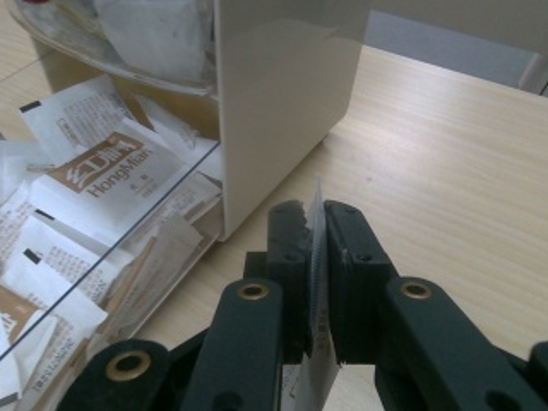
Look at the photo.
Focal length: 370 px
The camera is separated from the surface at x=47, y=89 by 20 cm.
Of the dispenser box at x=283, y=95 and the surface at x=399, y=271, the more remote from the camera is the surface at x=399, y=271.
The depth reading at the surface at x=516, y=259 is 23 cm.
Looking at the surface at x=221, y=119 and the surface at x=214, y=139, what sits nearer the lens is the surface at x=221, y=119.
